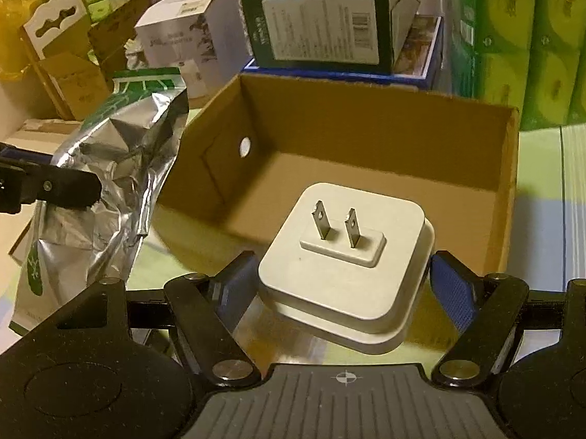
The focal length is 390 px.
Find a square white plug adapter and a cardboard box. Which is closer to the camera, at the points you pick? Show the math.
Square white plug adapter: pixel (347, 278), depth: about 12.2 cm
Cardboard box: pixel (267, 137), depth: about 52.3 cm
Depths: 12.2 < 52.3
Closer to the camera: square white plug adapter
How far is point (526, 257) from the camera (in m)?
0.380
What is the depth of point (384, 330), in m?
0.116
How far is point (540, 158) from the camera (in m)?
0.483
